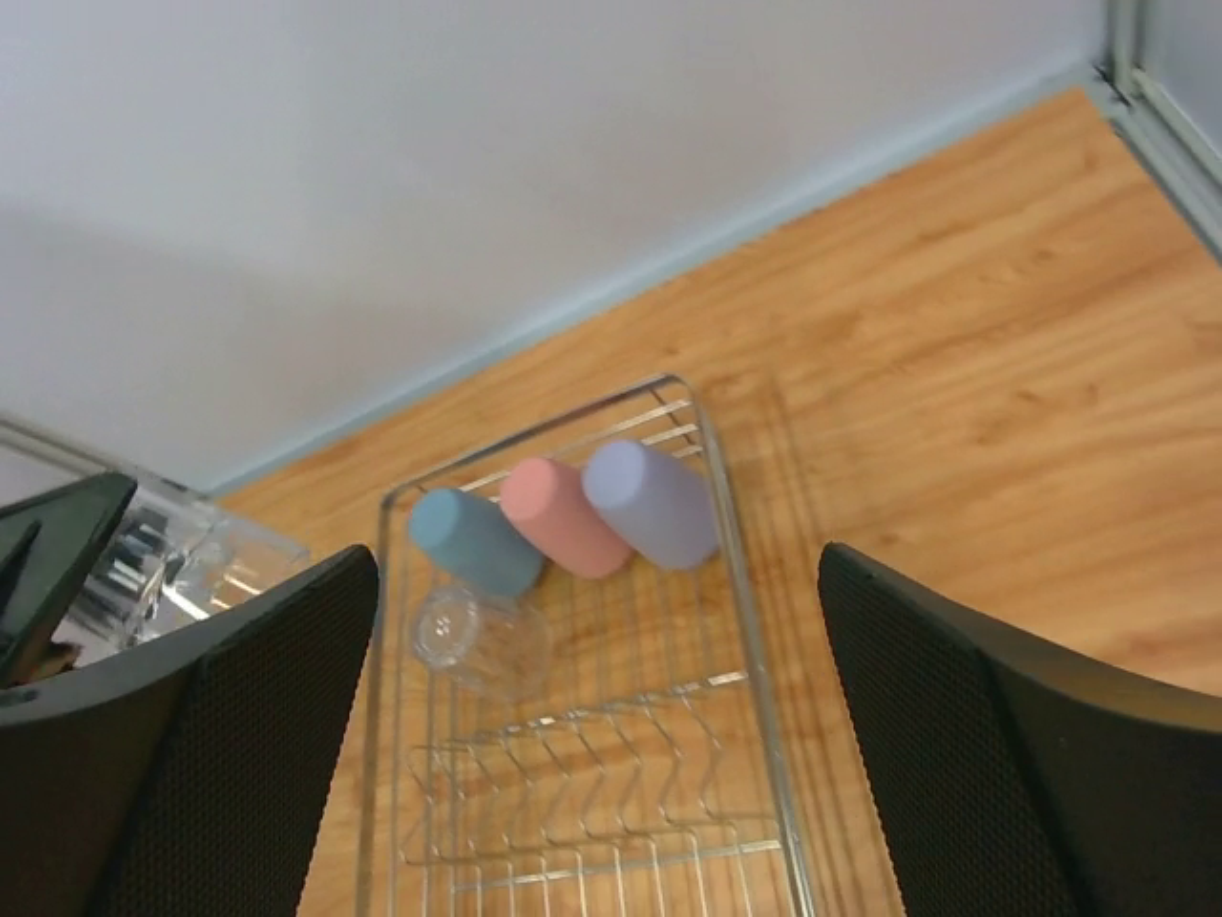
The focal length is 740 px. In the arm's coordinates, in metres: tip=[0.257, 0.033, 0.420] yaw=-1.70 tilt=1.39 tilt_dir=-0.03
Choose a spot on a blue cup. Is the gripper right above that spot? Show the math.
Blue cup: at (464, 533)
Going straight down, the gripper lands at: (924, 758)
Error right in the picture: about -0.289 m
Error up in the picture: about 0.169 m
Picture right, in the arm's axes = (cos(yaw), sin(yaw)) = (cos(-1.70), sin(-1.70)) = (-0.129, -0.992)
Picture up, in the arm's axes = (-sin(yaw), cos(yaw)) = (0.992, -0.129)
Move = error right * picture right + error up * picture up = -0.289 * (-0.129, -0.992) + 0.169 * (0.992, -0.129) = (0.205, 0.265) m
New position = tip + move = (0.257, 0.033) + (0.205, 0.265) = (0.462, 0.298) m
Length of the move = sqrt(0.205^2 + 0.265^2) = 0.335 m
Lined up (within 0.02 m)? 0.335 >= 0.02, so no
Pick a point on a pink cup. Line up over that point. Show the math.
Pink cup: at (545, 505)
Going straight down, the gripper lands at: (924, 758)
Error right in the picture: about -0.207 m
Error up in the picture: about 0.171 m
Picture right, in the arm's axes = (cos(yaw), sin(yaw)) = (cos(-1.70), sin(-1.70)) = (-0.129, -0.992)
Picture up, in the arm's axes = (-sin(yaw), cos(yaw)) = (0.992, -0.129)
Move = error right * picture right + error up * picture up = -0.207 * (-0.129, -0.992) + 0.171 * (0.992, -0.129) = (0.196, 0.183) m
New position = tip + move = (0.257, 0.033) + (0.196, 0.183) = (0.453, 0.216) m
Length of the move = sqrt(0.196^2 + 0.183^2) = 0.268 m
Already lined up (within 0.02 m)? 0.268 >= 0.02, so no
